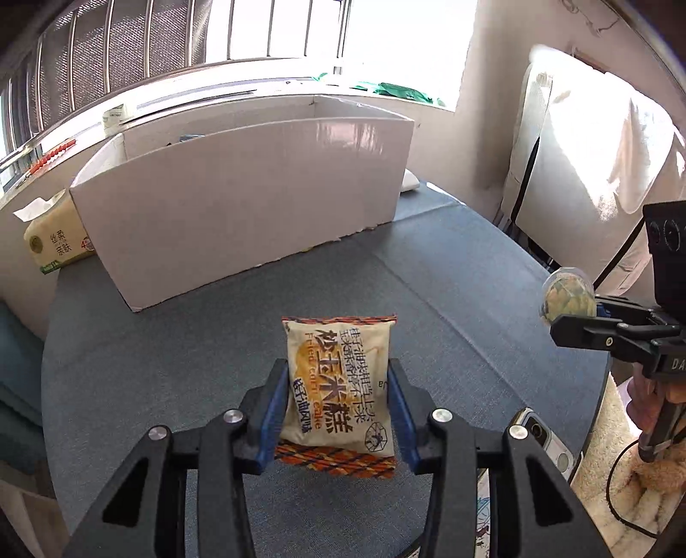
30cm — is the box @ x=240, y=206 closer than that to the camera?
(A) No
(B) Yes
B
Which one is more in the foreground, point x=196, y=394 or point x=160, y=157?
(A) point x=160, y=157
(B) point x=196, y=394
A
how far is the box @ x=240, y=206 from point x=296, y=345 in real life
(A) 11.6cm
(B) 4.1cm
(C) 5.8cm
(D) 8.2cm
A
Determine the distance from point x=434, y=121 to point x=196, y=394.
(A) 40.8cm
(B) 22.8cm
(C) 12.7cm
(D) 73.1cm
D
Based on this photo, what's the distance between point x=404, y=125 and point x=160, y=157?
(A) 20.2cm
(B) 31.9cm
A
Of point x=241, y=447 and point x=296, y=345, which sits deeper in the scene?
(A) point x=241, y=447
(B) point x=296, y=345
B
